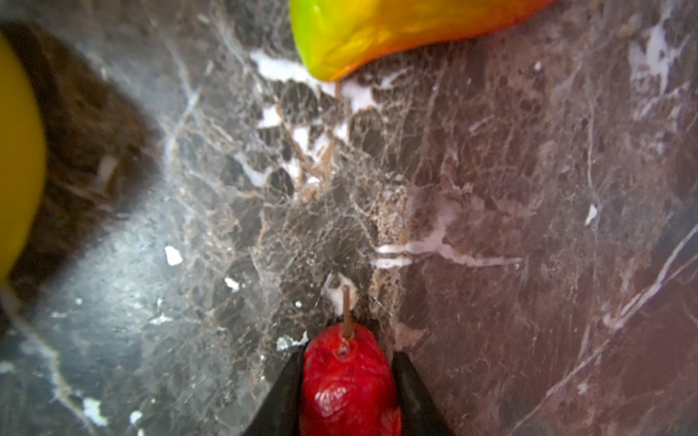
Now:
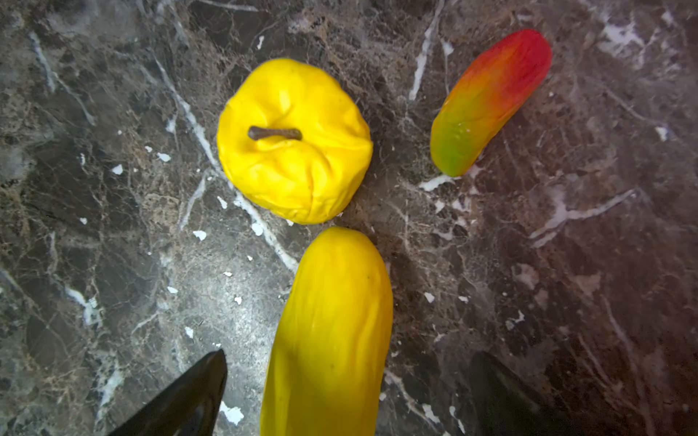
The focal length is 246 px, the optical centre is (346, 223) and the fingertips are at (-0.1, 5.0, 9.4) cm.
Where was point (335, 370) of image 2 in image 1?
out of view
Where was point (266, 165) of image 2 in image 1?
out of view
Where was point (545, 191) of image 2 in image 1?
[436, 200]
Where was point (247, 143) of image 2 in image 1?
out of view
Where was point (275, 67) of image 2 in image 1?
out of view
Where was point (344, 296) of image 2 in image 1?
out of view
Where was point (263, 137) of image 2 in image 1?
out of view
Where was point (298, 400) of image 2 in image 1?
out of view
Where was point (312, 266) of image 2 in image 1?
out of view
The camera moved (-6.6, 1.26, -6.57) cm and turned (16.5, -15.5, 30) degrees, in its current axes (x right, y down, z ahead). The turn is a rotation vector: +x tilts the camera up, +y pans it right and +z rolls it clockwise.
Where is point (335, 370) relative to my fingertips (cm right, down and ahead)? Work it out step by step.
In image 1: out of view, so can't triangulate
Depth ≈ 9.5 cm
Right of the camera ≈ -0.5 cm
Down from the camera ≈ 5.3 cm
From the fingertips = (right, down, depth) − fingertips = (-0.5, 5.3, 9.5) − (-0.1, 5.0, 9.4) = (-0.4, 0.3, 0.1) cm
Is that point where the fingertips would close? yes
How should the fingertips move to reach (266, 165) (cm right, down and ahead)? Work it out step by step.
In image 1: out of view, so can't triangulate
Depth ≈ 9.2 cm
Right of the camera ≈ -3.0 cm
Down from the camera ≈ -2.0 cm
From the fingertips = (right, down, depth) − fingertips = (-3.0, -2.0, 9.2) − (-0.1, 5.0, 9.4) = (-2.9, -7.0, -0.2) cm
Is that point where the fingertips would close? no
